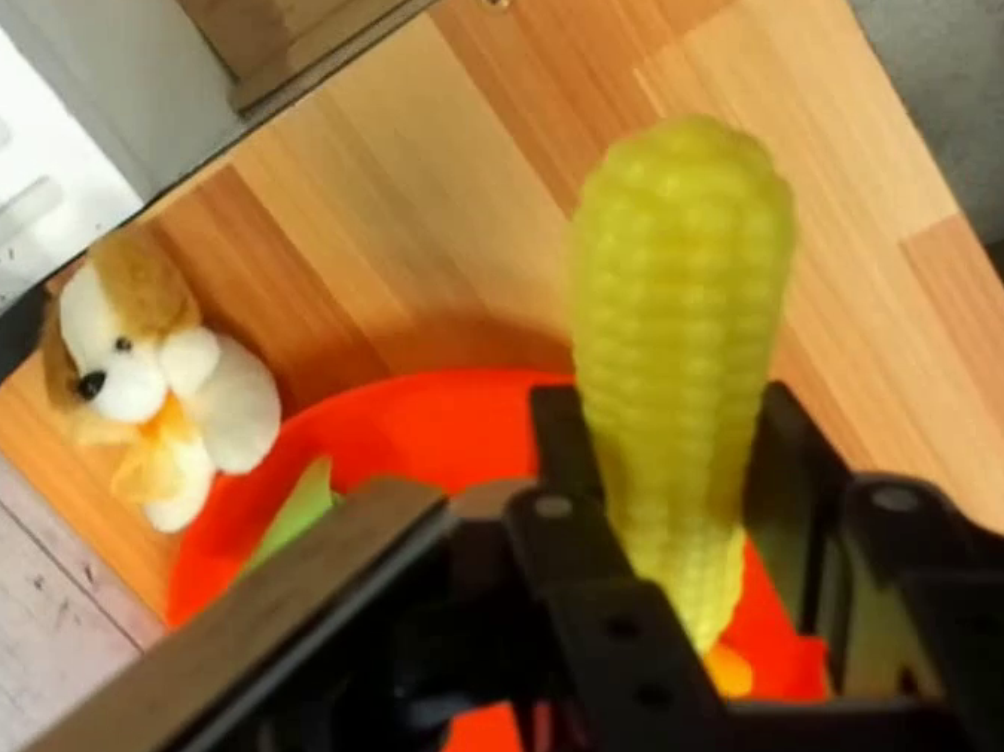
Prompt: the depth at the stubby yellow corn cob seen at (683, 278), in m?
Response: 0.139 meters

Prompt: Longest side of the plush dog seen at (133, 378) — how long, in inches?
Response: 2.4 inches

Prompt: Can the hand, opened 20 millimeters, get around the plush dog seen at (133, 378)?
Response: no

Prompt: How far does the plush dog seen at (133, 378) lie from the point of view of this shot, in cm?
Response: 25.3 centimeters

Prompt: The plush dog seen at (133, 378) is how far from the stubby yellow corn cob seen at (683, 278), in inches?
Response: 6.2 inches

